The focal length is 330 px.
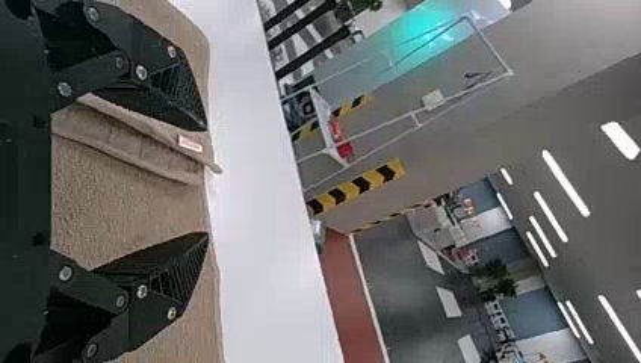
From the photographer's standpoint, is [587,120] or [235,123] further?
[587,120]

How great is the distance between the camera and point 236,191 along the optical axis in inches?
15.70

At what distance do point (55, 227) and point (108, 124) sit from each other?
3.82 inches

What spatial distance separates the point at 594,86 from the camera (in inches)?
74.26

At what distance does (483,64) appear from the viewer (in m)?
2.134

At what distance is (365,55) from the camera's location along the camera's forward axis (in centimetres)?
262.9

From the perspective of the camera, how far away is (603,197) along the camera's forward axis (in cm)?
429.3

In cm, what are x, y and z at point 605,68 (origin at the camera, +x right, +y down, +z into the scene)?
(151.5, -60.2, 176.1)

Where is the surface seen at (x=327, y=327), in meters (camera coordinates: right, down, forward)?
(0.003, 0.200, 0.443)

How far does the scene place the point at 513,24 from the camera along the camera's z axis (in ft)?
6.865

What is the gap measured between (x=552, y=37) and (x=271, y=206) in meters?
2.252

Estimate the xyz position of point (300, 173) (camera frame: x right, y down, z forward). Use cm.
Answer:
(-19.4, -5.3, 252.5)

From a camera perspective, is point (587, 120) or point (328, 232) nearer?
point (587, 120)

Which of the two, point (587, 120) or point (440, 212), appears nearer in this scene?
point (587, 120)

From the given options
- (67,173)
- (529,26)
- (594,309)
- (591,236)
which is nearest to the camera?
(67,173)

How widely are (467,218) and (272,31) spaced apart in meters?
10.984

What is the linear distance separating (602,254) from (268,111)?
6787 millimetres

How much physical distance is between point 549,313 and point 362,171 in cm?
1338.8

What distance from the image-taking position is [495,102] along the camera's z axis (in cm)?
198.6

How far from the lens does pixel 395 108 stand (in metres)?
2.341

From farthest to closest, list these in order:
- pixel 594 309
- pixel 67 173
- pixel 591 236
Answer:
1. pixel 594 309
2. pixel 591 236
3. pixel 67 173

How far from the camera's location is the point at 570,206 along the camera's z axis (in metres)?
5.655

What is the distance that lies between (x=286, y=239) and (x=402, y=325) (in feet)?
11.613
